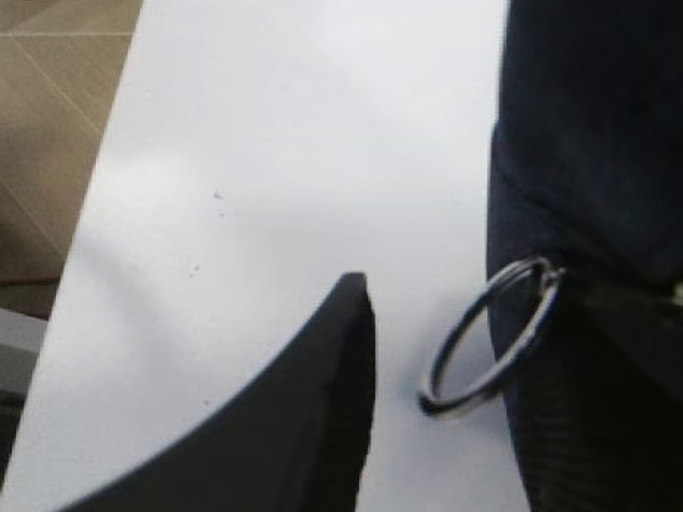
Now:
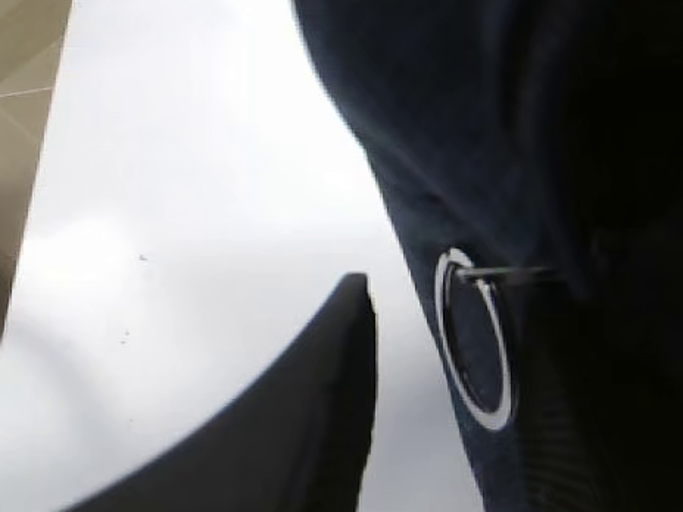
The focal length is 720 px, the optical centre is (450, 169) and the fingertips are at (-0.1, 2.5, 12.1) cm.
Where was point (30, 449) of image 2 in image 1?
[90, 370]
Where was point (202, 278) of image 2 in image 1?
[276, 224]
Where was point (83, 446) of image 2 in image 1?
[144, 371]
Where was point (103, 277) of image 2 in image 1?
[176, 210]
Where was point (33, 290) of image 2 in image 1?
[103, 214]
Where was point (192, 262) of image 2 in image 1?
[267, 207]
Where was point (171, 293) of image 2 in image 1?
[244, 234]
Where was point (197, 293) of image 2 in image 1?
[270, 238]
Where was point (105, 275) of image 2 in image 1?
[178, 209]
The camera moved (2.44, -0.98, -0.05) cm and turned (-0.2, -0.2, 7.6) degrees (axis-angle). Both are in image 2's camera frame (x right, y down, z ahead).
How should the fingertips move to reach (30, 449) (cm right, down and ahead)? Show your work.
In image 1: (90, 370)
Lens distortion: small
With the camera's turn undone = (90, 370) rotated by (0.2, 0.2, -7.6) degrees = (123, 413)
Parallax in x = 123 - 30 = 93 px
Pixels from centre = 123 - 450 = -327 px
Depth = (focal length * move right - pixels from centre * move ahead) / parallax = (720 * 2.44 - (-327) * (-0.05)) / 93 = (1756.8 - 16.35) / 93 = 1740.45 / 93 = 18.7 cm
Right of the camera = (x - centre x) * depth / focal length = (30 - 450) * 18.7 / 720 = -10.9 cm
Down from the camera = (y - centre y) * depth / focal length = (449 - 169) * 18.7 / 720 = 7.3 cm
From the fingertips = (right, down, depth) - fingertips = (-10.9, 7.3, 18.7) - (-0.1, 2.5, 12.1) = (-10.8, 4.8, 6.6) cm
Between the fingers? no
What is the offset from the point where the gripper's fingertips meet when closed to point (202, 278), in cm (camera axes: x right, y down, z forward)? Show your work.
In image 1: (276, 224)
Lens distortion: small
With the camera's turn undone = (276, 224) rotated by (0.2, 0.2, -7.6) degrees = (287, 244)
Parallax in x = 287 - 202 = 85 px
Pixels from centre = 287 - 450 = -163 px
Depth = (focal length * move right - pixels from centre * move ahead) / parallax = (720 * 2.44 - (-163) * (-0.05)) / 85 = (1756.8 - 8.15) / 85 = 1748.65 / 85 = 20.6 cm
Right of the camera = (x - centre x) * depth / focal length = (202 - 450) * 20.6 / 720 = -7.1 cm
Down from the camera = (y - centre y) * depth / focal length = (278 - 169) * 20.6 / 720 = 3.1 cm
From the fingertips = (right, down, depth) - fingertips = (-7.1, 3.1, 20.6) - (-0.1, 2.5, 12.1) = (-7.0, 0.6, 8.5) cm
Between the fingers? no
